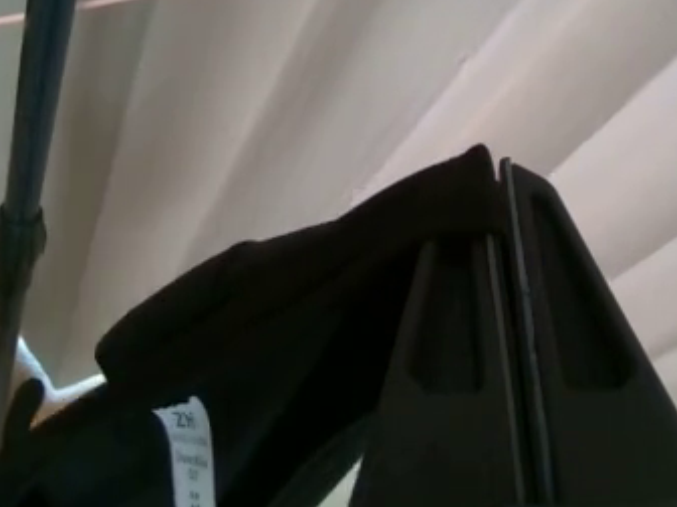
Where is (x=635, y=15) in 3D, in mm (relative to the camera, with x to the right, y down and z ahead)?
(242, -195, 495)

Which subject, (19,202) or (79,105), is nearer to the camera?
(19,202)

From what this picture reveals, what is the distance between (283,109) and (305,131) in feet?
0.114

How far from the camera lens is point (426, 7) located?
1.761 feet

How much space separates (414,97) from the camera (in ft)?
1.949

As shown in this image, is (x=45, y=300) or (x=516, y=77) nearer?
(x=516, y=77)

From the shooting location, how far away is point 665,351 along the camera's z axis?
90.9cm

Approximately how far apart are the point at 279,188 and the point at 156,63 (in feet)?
0.720

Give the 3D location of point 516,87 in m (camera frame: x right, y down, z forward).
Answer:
(0.163, -0.152, 0.578)

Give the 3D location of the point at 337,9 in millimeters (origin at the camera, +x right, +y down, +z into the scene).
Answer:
(0, -223, 596)

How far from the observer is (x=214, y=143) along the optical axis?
76.5 centimetres

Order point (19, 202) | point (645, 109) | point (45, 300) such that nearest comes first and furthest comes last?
point (19, 202)
point (645, 109)
point (45, 300)

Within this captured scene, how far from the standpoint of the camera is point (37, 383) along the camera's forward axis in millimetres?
1221

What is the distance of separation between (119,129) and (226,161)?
0.158m

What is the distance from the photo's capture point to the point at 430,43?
553mm

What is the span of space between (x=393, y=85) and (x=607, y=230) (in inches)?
12.06

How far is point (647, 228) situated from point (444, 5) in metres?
0.362

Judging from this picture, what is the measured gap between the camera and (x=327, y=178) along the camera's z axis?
0.717 metres

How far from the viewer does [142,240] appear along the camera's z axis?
897 millimetres

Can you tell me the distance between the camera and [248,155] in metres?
0.786

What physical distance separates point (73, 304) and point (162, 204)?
0.258m

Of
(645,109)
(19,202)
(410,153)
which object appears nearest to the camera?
(19,202)
